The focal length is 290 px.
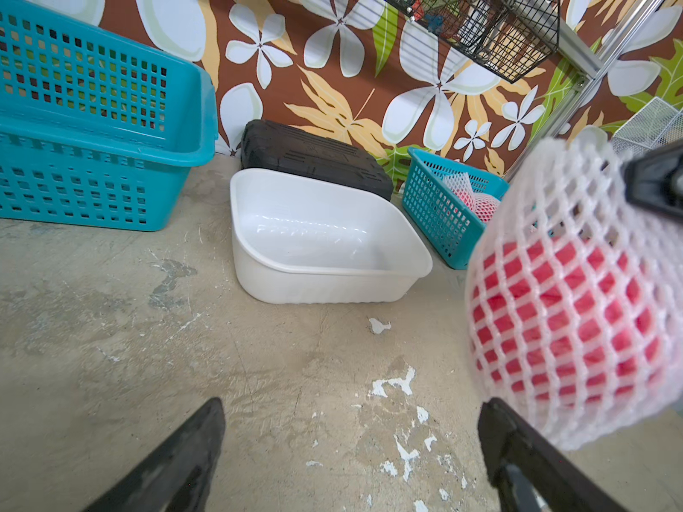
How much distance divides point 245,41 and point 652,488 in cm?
76.1

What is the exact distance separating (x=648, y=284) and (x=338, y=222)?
1.180 ft

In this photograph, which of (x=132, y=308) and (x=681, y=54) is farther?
(x=681, y=54)

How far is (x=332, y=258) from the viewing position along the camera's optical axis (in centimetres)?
39.3

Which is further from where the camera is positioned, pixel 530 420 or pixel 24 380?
pixel 24 380

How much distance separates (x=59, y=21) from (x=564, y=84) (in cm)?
92.0

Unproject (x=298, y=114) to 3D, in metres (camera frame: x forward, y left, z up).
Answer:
(0.513, 0.075, 0.236)

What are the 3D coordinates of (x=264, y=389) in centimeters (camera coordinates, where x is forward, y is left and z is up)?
(24.2, 6.3, -10.3)

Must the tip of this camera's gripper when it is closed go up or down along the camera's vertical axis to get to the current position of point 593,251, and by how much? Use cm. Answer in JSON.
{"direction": "up", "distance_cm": 5.1}

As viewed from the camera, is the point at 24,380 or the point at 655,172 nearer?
the point at 655,172

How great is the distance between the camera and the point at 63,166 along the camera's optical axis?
0.23m

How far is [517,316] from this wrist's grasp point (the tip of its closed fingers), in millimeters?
75

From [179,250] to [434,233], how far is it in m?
0.41

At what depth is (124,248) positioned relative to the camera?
0.934 ft

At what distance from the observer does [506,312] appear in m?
0.12

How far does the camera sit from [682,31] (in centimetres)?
52.6

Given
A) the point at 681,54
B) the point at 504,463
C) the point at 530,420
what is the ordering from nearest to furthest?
1. the point at 504,463
2. the point at 530,420
3. the point at 681,54

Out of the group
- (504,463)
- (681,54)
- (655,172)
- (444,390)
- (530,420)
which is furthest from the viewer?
(681,54)

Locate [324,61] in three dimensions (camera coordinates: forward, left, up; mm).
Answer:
(470, 26, 300)

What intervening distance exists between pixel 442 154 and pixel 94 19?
2.071 feet

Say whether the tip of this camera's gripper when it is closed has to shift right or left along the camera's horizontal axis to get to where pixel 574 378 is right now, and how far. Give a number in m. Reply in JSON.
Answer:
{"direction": "right", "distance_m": 0.090}

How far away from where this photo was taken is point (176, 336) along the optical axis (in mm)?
246

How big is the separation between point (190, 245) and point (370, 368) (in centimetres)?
22.7

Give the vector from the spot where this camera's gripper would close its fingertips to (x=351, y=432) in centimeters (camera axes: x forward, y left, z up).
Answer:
(14.8, -0.5, -9.0)

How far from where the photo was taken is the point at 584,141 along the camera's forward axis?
11.3cm

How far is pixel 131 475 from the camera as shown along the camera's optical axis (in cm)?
6.6

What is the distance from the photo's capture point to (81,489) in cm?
16.8
